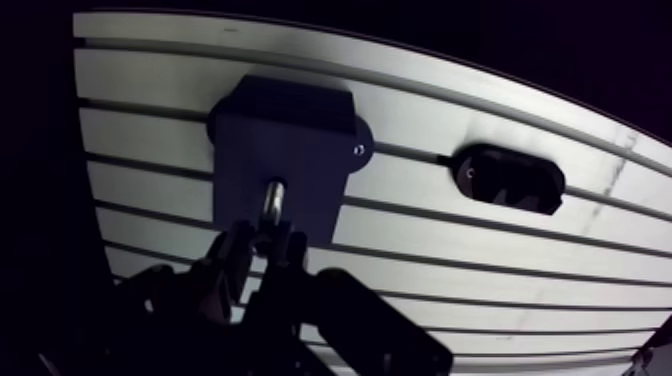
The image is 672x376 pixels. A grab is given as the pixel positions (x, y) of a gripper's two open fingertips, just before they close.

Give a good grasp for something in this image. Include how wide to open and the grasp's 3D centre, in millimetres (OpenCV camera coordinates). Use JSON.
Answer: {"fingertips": [[488, 211], [499, 135]], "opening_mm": 68, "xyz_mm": [124, -17, 274]}

